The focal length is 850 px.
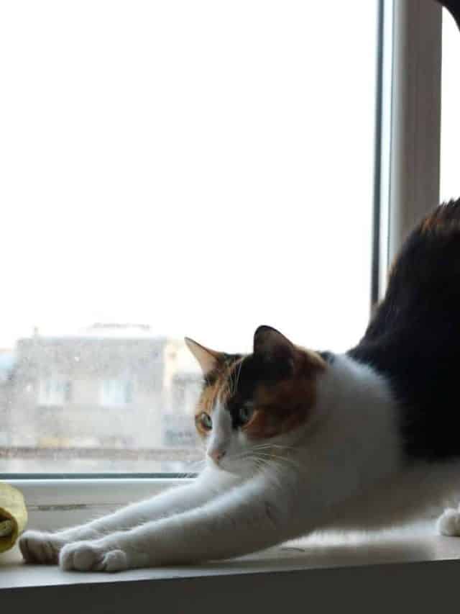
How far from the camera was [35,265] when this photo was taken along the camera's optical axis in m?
1.23

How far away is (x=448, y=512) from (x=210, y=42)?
2.65 ft

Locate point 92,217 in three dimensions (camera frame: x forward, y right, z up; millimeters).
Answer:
(1268, -206, 134)

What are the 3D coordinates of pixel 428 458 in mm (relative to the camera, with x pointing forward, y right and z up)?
(1032, 241, -184)

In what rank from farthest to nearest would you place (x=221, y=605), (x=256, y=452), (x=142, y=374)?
(x=142, y=374) → (x=256, y=452) → (x=221, y=605)

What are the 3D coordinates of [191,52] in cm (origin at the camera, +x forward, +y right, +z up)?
(135, -6, 40)

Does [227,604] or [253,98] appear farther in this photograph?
[253,98]

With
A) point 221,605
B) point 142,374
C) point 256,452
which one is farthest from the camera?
point 142,374

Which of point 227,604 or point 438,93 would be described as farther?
point 438,93

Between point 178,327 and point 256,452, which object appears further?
point 178,327

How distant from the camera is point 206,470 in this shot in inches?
43.6

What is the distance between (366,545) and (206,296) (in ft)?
1.51

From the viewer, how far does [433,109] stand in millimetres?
1414

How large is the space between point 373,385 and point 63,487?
0.45m

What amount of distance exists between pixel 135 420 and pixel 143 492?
0.35ft

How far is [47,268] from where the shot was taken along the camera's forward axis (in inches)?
48.7

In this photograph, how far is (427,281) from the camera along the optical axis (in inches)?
45.8

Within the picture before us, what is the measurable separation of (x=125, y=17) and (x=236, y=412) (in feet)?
2.14

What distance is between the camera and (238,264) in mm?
1363

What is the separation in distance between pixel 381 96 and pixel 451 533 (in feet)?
2.44

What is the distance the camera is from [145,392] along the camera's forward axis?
4.19ft

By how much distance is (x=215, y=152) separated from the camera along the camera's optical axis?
4.45 feet

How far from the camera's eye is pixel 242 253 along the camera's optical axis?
1.37 meters
